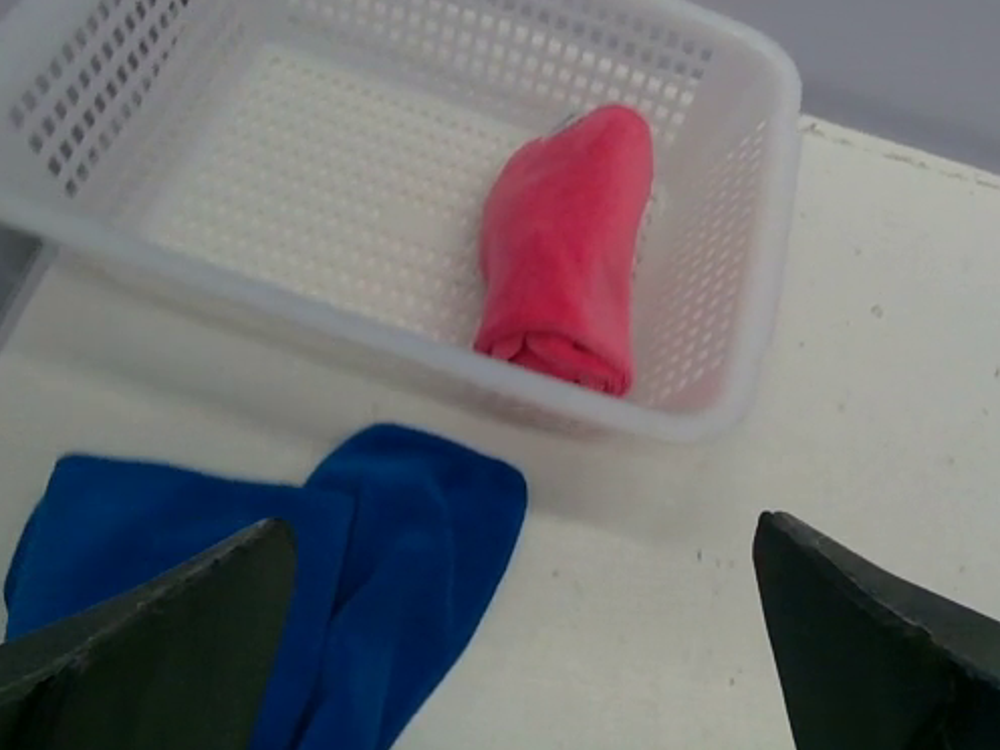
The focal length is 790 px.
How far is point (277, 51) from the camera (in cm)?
48.5
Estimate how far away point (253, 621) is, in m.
0.127
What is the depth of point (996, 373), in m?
0.511
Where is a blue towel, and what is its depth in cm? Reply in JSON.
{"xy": [406, 521], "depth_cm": 35.6}
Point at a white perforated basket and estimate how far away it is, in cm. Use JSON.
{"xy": [263, 107], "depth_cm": 46.5}
